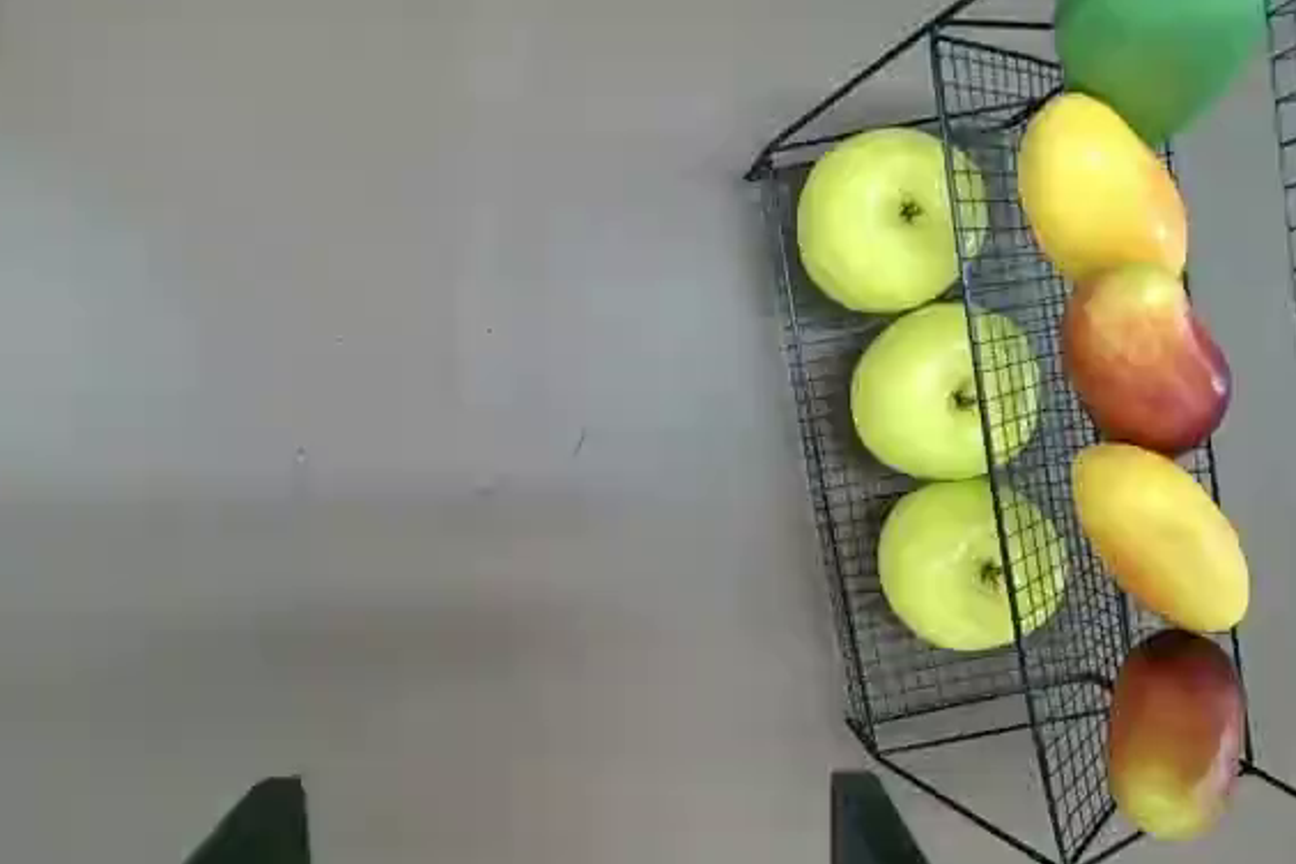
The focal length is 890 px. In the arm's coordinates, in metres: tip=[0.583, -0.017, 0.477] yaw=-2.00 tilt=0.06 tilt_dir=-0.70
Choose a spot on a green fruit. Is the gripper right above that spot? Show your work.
Green fruit: pixel (1159, 12)
Spot straight below the gripper: (606, 507)
Gap right in the image: about 0.218 m
Gap up in the image: about 0.216 m
Image right, in the arm's axes = (cos(yaw), sin(yaw)) = (cos(-2.00), sin(-2.00)) = (-0.416, -0.909)
Image up, in the arm's axes = (-sin(yaw), cos(yaw)) = (0.909, -0.416)
Move = gap right * image right + gap up * image up = 0.218 * (-0.416, -0.909) + 0.216 * (0.909, -0.416) = (0.106, -0.288) m
Goal = tip + move = (0.583, -0.017) + (0.106, -0.288) = (0.689, -0.305) m
Distance to move = sqrt(0.106^2 + (-0.288)^2) = 0.307 m
Lined up (within 0.02 m)? 0.307 >= 0.02, so no
